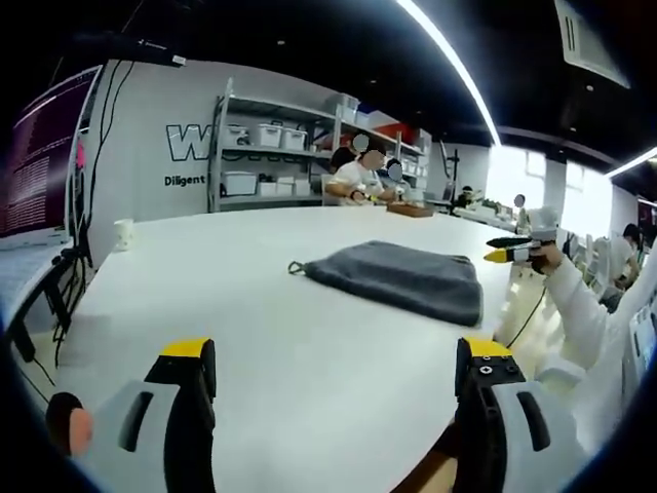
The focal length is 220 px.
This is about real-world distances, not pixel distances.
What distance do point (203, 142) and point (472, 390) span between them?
2.917 m

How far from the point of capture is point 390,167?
2.693m

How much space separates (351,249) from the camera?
0.567 m

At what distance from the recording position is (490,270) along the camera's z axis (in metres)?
0.531

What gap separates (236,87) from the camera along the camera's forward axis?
2.091m

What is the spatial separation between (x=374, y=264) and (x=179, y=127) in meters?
2.734

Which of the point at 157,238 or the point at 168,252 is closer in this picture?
the point at 168,252

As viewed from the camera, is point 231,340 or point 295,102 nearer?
point 231,340

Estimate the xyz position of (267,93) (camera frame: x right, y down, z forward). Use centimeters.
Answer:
(-90.8, -211.9, 239.7)

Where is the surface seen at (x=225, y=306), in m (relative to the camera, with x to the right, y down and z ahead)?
(-0.164, 0.092, 0.295)

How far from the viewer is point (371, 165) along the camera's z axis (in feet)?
6.035

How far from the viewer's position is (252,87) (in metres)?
2.224

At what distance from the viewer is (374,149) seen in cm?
177.3

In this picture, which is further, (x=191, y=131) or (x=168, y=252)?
(x=191, y=131)

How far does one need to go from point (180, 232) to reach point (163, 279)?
39.5cm

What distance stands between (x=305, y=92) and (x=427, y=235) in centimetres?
312.2

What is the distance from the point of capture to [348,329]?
28.1 centimetres

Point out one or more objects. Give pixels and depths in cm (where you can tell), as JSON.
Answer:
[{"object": "white cup", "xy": [123, 234]}, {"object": "brown tray", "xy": [411, 210], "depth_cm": 143.7}, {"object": "towel", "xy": [406, 277], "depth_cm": 39.0}, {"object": "person", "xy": [354, 177], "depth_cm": 181.1}]
